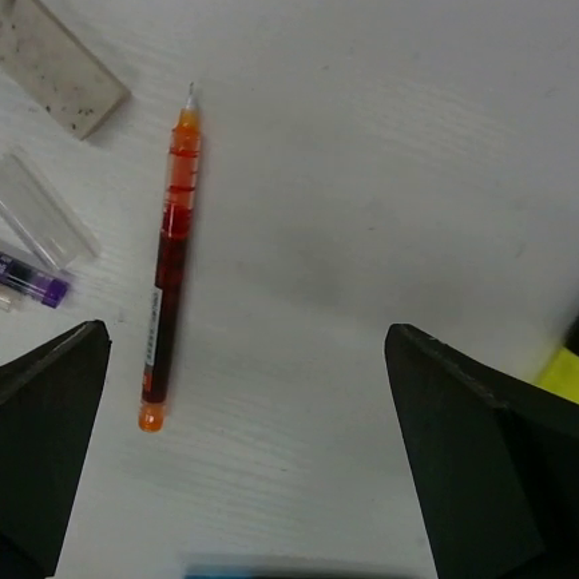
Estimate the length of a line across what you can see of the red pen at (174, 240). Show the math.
Actual size ~ 12.3 cm
Edges: (153, 430), (193, 85)
Size in the image = sqrt((193 - 153)**2 + (430 - 85)**2) = 347 px
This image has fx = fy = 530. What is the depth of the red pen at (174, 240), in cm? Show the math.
Distance = focal length * actual size / size in the image = 530 * 12.3 / 347 = 18.8 cm
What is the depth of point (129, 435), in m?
0.202
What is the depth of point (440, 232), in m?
0.175
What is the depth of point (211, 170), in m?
0.168
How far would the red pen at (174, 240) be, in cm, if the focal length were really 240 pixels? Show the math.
Distance = focal length * actual size / size in the image = 240 * 12.3 / 347 = 8.5 cm
